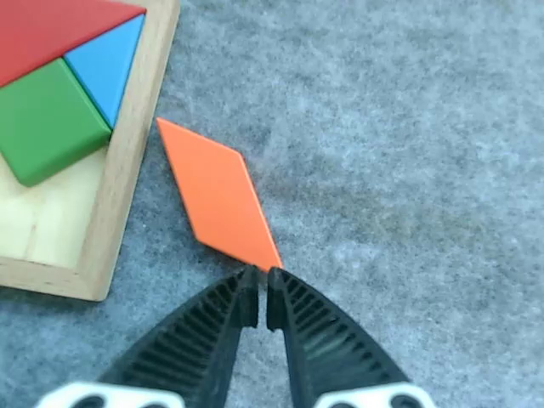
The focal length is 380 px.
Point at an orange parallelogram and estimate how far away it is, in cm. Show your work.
Position in the image: (219, 194)
Edge pixels: (183, 205), (251, 181)
Size in the image = √((251 − 183)² + (205 − 181)²) = 72 px
Actual size ≈ 2.5 cm
Distance from the camera = focal length × actual size / size in the image = 380 × 2.5 / 72 = 13.2 cm
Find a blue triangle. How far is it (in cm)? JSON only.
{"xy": [106, 64], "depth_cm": 14.4}
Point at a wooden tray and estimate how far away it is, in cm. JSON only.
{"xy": [126, 162], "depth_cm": 13.9}
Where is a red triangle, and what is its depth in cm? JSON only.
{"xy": [59, 29], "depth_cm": 14.4}
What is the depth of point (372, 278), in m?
0.14
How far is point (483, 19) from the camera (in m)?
0.17
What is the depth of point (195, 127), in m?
0.15
